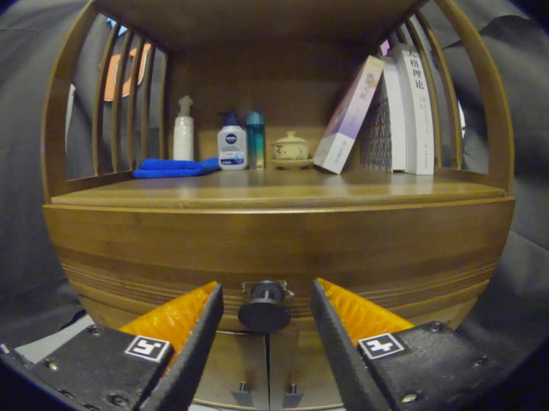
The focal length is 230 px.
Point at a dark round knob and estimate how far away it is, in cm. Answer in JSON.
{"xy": [262, 312], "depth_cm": 12.8}
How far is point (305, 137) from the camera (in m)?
0.49
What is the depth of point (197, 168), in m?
0.38
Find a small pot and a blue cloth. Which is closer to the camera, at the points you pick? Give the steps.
Small pot: pixel (291, 147), depth ≈ 42.2 cm
Blue cloth: pixel (156, 168), depth ≈ 38.2 cm
Comparison: 38.2 < 42.2
Answer: blue cloth
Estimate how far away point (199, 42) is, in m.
0.43
